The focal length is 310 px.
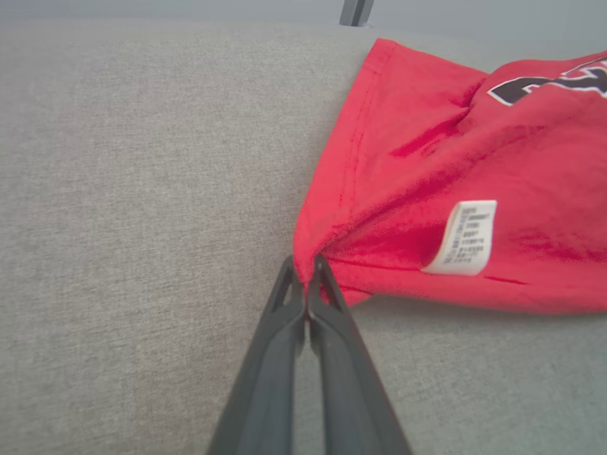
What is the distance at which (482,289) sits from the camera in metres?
0.144

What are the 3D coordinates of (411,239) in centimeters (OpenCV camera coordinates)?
(5.0, 0.6, 14.5)

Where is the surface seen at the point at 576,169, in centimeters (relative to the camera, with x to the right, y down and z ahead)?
(14.0, -3.0, 15.2)

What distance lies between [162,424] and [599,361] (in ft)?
0.731

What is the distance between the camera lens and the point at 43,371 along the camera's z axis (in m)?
0.119

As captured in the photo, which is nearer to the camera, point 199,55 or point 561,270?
point 561,270

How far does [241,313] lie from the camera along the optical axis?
0.461 ft

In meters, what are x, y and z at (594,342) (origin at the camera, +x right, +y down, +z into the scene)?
(0.166, 0.066, 0.169)

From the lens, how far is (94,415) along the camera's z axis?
116 millimetres

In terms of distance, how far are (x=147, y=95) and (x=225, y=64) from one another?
69 millimetres

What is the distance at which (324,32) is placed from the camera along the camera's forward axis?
309 millimetres

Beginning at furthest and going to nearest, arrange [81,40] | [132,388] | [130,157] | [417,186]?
[81,40] > [130,157] > [417,186] > [132,388]

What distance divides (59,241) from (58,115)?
0.093 meters

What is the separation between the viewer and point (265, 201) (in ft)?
0.563

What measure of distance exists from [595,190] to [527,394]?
109mm

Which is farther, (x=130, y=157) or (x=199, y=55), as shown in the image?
(x=199, y=55)

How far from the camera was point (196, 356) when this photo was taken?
0.426 feet

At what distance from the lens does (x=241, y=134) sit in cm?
19.8

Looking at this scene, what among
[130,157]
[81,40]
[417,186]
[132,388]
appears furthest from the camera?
[81,40]

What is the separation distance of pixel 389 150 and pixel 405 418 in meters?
0.133

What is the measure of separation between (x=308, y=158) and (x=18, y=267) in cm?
15.3

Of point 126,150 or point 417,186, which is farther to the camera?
point 126,150

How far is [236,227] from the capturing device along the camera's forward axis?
16.1 centimetres
